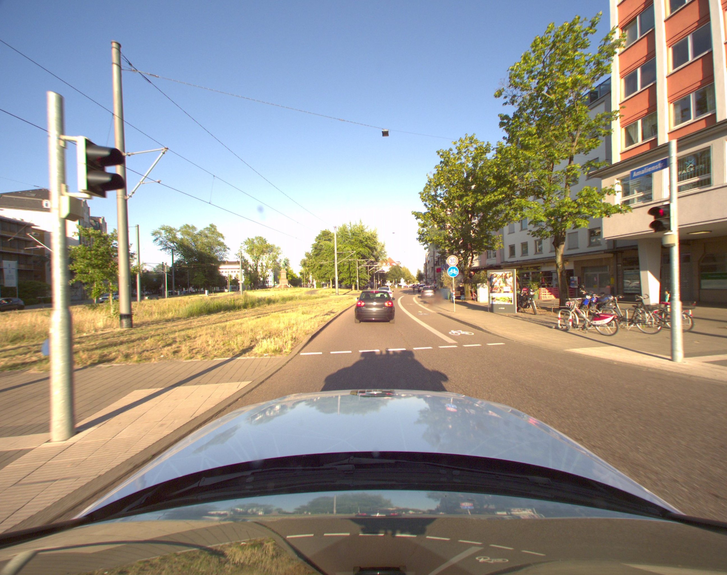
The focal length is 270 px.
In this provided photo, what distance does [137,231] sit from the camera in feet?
129

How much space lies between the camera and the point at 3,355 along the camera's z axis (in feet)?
22.5

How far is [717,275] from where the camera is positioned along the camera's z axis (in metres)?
16.6

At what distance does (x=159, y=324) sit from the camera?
41.9 ft

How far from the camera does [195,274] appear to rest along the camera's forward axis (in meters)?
70.5

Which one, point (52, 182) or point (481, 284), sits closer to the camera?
point (52, 182)

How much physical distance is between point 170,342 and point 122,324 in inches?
244

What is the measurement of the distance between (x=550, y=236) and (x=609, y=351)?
919cm

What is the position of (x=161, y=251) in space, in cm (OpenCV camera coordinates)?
(-5544, -895, 7269)

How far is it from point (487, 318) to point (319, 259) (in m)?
62.8

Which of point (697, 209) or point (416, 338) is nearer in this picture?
point (416, 338)

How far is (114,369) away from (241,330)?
14.3 feet

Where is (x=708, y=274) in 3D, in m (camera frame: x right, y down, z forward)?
(21.22, -0.71, 16.98)

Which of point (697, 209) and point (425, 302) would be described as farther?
point (425, 302)

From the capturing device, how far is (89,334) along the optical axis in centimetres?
971

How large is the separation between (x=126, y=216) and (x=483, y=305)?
20949 millimetres

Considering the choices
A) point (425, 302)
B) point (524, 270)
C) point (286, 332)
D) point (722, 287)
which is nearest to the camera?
point (286, 332)

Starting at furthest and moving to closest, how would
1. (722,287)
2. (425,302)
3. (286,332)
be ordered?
1. (425,302)
2. (722,287)
3. (286,332)

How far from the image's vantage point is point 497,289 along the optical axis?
14.9m

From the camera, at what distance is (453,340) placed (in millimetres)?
7927

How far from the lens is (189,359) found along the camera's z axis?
231 inches

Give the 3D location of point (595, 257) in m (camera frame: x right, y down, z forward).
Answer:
(19.56, -2.38, 23.40)

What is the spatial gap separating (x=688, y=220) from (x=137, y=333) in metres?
24.1
